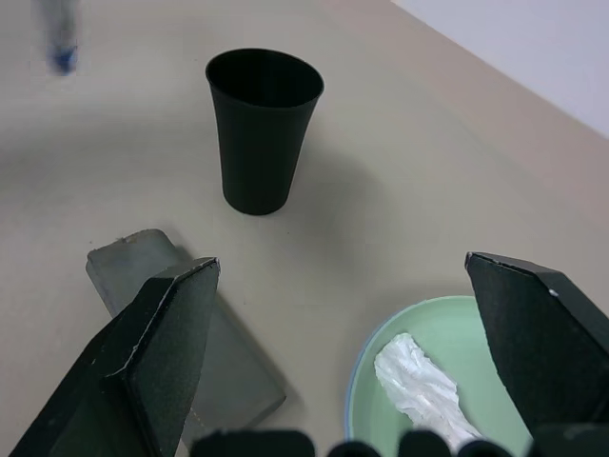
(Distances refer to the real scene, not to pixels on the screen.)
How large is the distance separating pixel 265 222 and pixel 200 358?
227 millimetres

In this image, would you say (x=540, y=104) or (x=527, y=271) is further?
(x=540, y=104)

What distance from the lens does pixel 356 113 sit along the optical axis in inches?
17.10

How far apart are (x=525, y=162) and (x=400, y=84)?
0.184 m

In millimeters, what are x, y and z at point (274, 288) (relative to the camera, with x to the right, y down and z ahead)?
(-18, 44, 275)

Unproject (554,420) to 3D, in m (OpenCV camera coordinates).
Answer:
(0.048, 0.036, 0.069)

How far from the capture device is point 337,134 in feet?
1.324

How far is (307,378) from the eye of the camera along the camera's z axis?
0.237 metres

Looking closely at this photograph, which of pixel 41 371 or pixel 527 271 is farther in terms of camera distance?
pixel 41 371

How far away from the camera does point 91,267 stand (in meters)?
0.248

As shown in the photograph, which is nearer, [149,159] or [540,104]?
[149,159]

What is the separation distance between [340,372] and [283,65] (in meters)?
0.223

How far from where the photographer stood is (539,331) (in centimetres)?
7.3

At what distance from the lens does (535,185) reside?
40.2 centimetres

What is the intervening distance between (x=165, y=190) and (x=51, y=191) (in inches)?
3.54

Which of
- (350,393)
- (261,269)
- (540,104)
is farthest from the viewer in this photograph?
(540,104)

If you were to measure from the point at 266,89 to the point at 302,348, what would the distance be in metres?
0.195

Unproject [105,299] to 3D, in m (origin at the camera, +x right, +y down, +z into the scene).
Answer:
(-0.125, 0.046, 0.238)

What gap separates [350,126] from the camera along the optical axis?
0.416 metres

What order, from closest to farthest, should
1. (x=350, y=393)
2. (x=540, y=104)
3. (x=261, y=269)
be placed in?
(x=350, y=393) → (x=261, y=269) → (x=540, y=104)

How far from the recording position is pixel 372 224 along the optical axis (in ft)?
1.084

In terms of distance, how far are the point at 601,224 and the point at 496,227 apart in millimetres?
124

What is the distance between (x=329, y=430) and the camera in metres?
0.220
